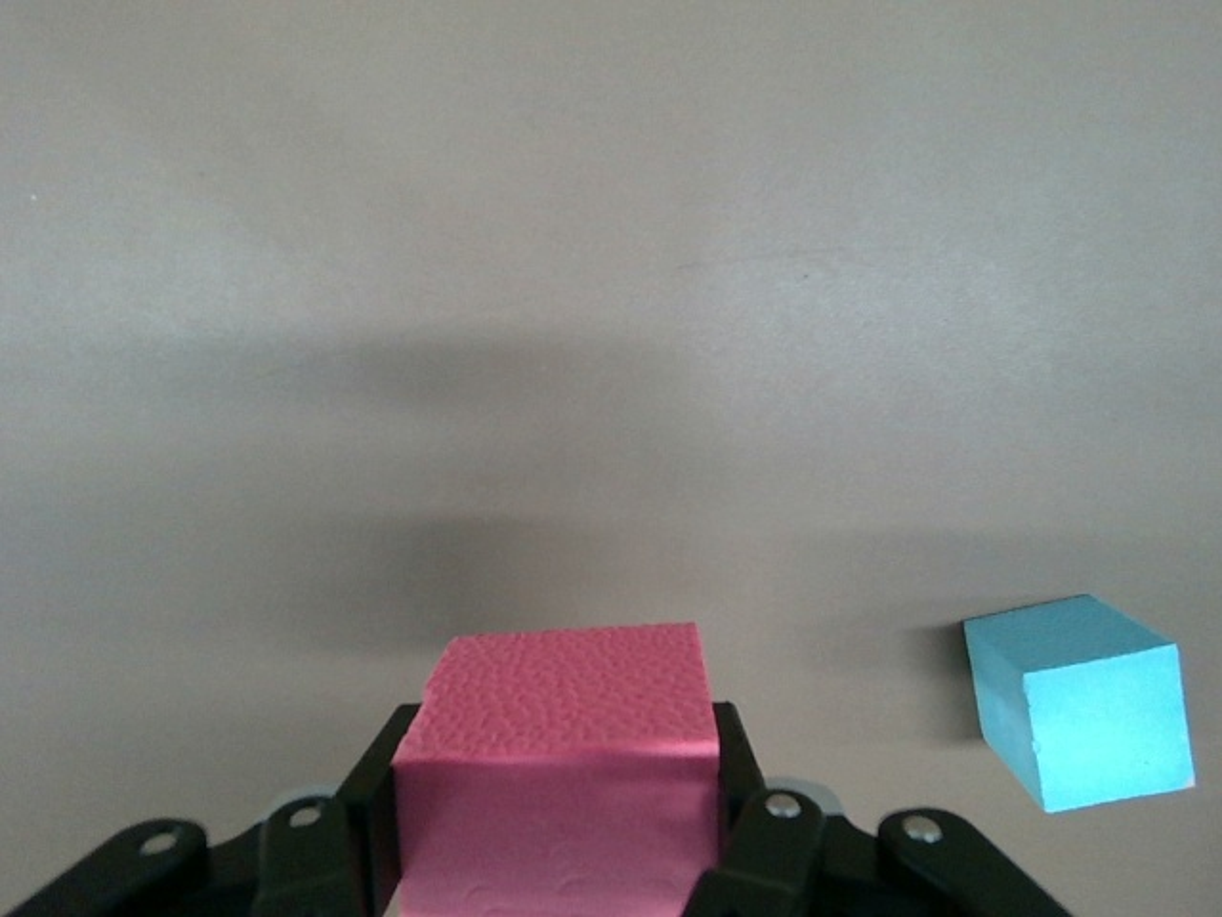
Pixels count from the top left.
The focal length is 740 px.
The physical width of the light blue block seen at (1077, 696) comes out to 8 centimetres.
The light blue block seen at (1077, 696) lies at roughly 29 centimetres from the camera.
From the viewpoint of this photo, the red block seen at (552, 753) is 13 centimetres away.
